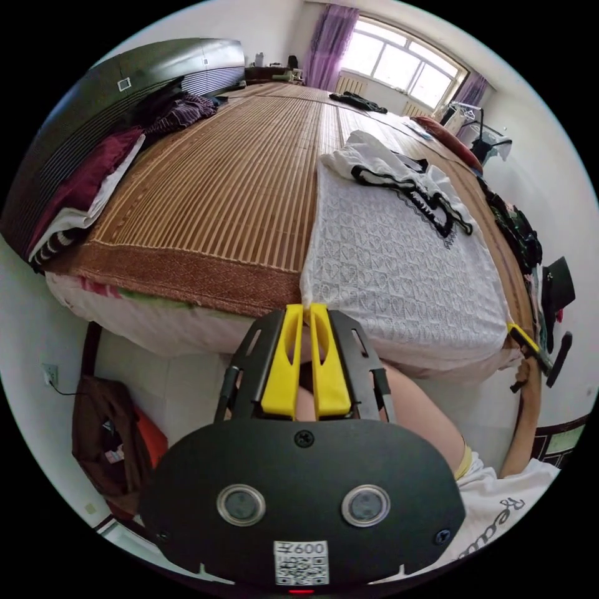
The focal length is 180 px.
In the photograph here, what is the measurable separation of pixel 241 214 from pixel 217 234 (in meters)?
0.057

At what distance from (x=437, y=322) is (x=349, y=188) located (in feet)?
1.102

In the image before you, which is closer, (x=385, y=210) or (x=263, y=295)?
(x=263, y=295)

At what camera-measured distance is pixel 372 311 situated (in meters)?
0.254

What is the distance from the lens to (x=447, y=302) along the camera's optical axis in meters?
0.295

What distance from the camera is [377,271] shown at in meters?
0.274

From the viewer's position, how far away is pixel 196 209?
25.1 centimetres

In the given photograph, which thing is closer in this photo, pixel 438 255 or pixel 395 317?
pixel 395 317

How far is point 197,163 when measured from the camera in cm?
29.7

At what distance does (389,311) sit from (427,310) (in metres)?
0.094

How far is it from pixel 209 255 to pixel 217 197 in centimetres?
13.6

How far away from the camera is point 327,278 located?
0.246 m

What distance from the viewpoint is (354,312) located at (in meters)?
0.245

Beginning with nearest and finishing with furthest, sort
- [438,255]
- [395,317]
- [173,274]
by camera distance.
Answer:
1. [173,274]
2. [395,317]
3. [438,255]

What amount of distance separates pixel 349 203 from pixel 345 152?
0.214 metres

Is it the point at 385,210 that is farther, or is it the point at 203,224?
the point at 385,210

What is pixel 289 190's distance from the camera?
12.24 inches

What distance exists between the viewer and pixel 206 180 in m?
0.280

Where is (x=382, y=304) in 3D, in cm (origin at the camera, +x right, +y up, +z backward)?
(12.6, 0.2, -26.0)

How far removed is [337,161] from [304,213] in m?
0.201

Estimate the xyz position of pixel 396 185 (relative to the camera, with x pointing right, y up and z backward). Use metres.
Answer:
(0.249, 0.320, -0.364)

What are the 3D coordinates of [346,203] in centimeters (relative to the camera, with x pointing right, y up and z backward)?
(8.7, 20.5, -31.2)

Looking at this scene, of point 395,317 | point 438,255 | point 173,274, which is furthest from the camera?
point 438,255
